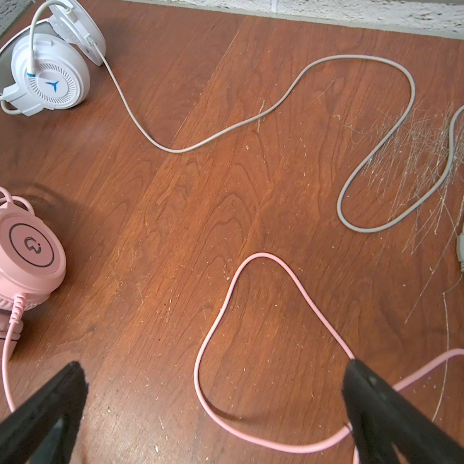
Q1. Which of the pink headset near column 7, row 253 or the white headphones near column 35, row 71 would a ball rolled straight from the camera at constant speed take longer to hit, if aimed at each in turn?
A1. the white headphones

Q2. Would a gripper entering from the right border of the photo reach the pink headset sooner than one entering from the left border?
A2. no

Q3. Should a centred tool travel away from or towards the right side of the frame to grab the white headphones?
A3. away from

Q4. If a torch held at the camera lights two identical objects, which ends up lit more strongly, the pink headset or the white headphones?
A4. the pink headset

